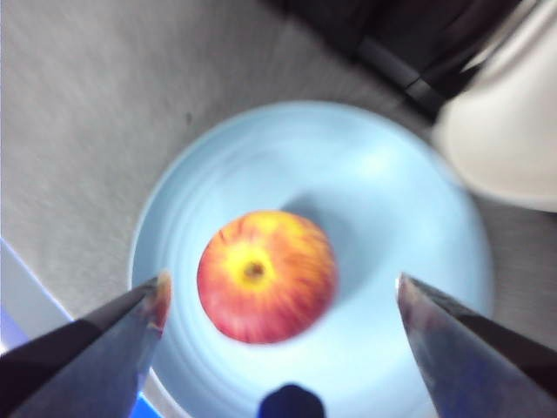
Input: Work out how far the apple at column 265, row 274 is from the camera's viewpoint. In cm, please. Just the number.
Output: 18.2
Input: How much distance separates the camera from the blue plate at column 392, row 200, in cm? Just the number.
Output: 23.4
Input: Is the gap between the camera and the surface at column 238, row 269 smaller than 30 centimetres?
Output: Yes
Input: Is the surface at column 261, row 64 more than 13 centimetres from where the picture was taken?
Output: Yes
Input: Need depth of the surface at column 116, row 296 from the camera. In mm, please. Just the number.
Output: 262
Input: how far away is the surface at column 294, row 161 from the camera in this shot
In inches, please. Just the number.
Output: 9.7
